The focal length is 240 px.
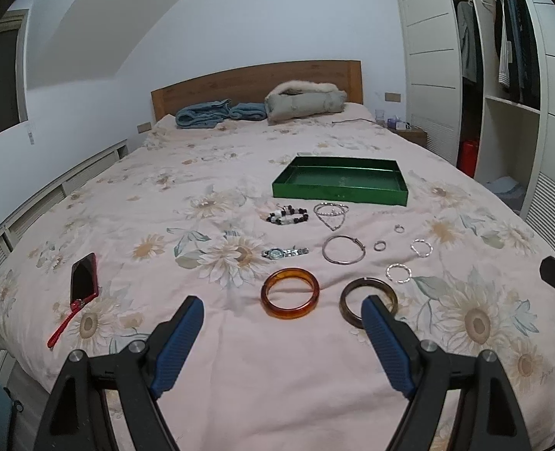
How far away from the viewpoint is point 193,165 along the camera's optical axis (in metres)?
0.877

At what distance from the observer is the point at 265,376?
0.207 metres

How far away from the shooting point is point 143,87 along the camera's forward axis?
67.52 inches

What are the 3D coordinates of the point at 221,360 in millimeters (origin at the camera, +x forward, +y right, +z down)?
(226, -63, 149)

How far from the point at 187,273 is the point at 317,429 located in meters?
0.282

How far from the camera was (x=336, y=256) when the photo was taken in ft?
1.155

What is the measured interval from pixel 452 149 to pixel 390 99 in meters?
0.806

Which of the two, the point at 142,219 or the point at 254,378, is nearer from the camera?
the point at 254,378

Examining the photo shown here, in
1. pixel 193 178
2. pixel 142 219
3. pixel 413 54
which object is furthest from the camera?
pixel 413 54

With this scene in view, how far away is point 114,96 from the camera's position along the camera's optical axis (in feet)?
5.500

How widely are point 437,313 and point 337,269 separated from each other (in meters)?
0.157

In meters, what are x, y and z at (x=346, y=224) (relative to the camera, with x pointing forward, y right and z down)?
(0.416, 0.126, -0.002)

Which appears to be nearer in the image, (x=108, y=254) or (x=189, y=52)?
(x=108, y=254)

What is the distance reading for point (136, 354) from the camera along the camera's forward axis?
0.064 meters

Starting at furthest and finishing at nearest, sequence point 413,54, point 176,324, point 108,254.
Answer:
point 413,54, point 108,254, point 176,324

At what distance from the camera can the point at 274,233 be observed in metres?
0.420

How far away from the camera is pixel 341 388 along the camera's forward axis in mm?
186

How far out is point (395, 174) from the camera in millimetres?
591

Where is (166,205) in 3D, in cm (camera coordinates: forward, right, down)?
(57.7, -29.4, -5.5)

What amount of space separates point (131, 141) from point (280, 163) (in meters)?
2.100

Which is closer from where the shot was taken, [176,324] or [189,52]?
[176,324]

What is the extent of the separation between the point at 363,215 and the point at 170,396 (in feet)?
1.390

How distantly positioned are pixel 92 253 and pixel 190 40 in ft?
6.716
